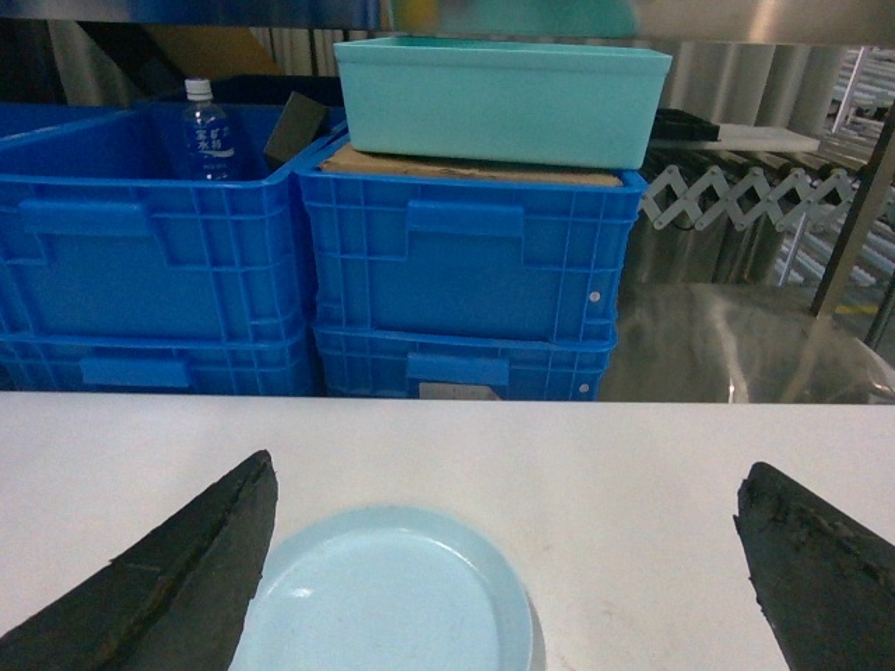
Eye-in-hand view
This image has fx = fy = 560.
Prompt: How much distance separates the camera from the teal bin at (424, 97)?
Options: 78.8 centimetres | 53.6 centimetres
Response: 53.6 centimetres

Prompt: Longest side of the dark-blue crate at (455, 257) — how long?
Options: 19.8 centimetres | 28.8 centimetres
Response: 28.8 centimetres

